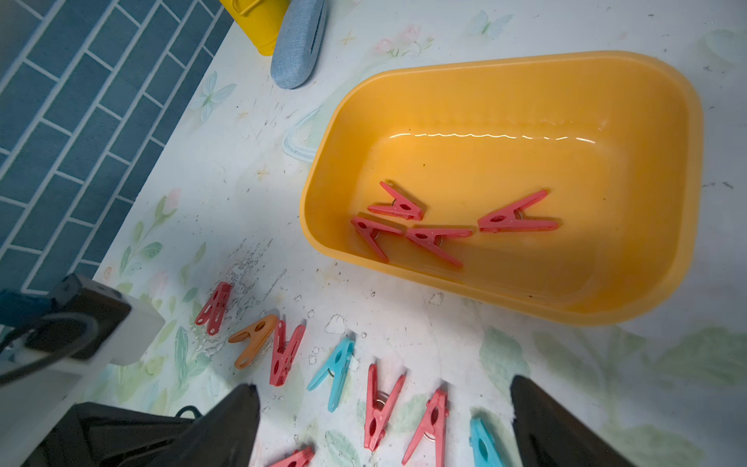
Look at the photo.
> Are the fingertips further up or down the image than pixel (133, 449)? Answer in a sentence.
The fingertips are further up in the image.
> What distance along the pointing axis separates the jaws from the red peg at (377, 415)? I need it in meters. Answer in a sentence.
Looking down the gripper's axis, the fingertips are behind the red peg at (377, 415) by 0.07m.
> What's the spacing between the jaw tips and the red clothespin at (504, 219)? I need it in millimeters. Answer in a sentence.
Distance from the claw tips to the red clothespin at (504, 219) is estimated at 171mm.
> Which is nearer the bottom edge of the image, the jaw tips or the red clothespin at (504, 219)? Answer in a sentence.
The jaw tips are nearer the bottom of the image than the red clothespin at (504, 219).
